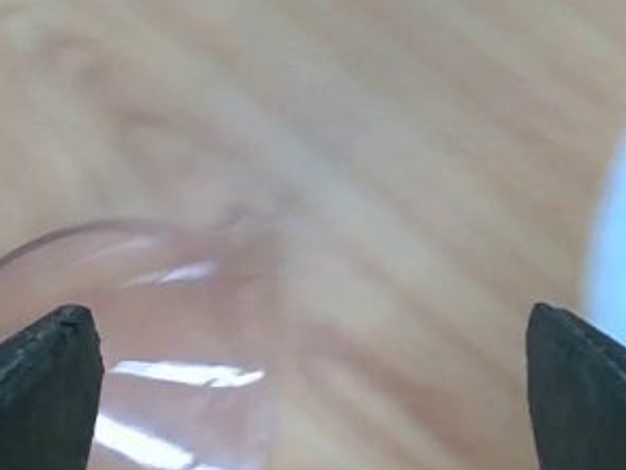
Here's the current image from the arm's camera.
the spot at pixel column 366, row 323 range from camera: 24.7 cm
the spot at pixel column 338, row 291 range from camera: 24.9 cm
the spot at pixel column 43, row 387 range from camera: 12.2 cm
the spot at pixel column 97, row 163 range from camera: 26.7 cm
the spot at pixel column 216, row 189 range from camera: 25.8 cm
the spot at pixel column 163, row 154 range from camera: 26.2 cm
